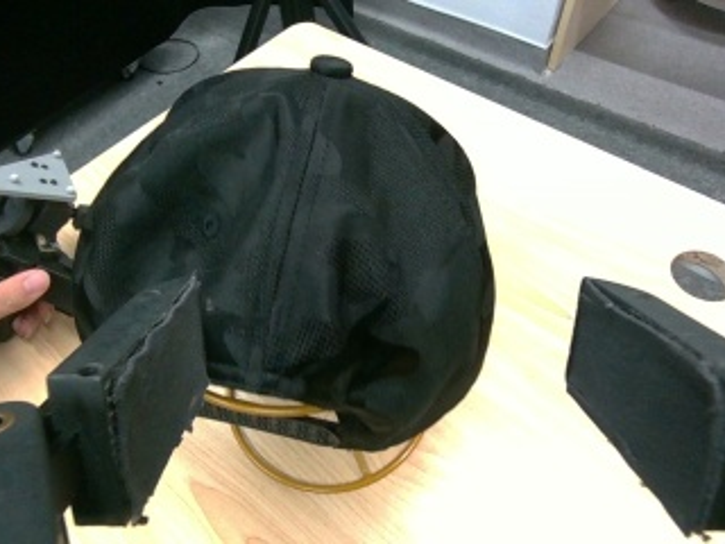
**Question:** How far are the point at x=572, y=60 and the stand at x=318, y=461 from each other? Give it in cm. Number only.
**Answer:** 154.8

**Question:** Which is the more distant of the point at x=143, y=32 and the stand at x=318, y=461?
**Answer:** point at x=143, y=32

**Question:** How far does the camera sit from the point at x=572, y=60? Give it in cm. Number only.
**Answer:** 151.0

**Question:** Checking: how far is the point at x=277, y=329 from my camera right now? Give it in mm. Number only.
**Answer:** 150

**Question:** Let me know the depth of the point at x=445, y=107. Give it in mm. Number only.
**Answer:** 548

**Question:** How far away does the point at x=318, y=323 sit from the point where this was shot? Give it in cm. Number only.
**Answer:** 15.1

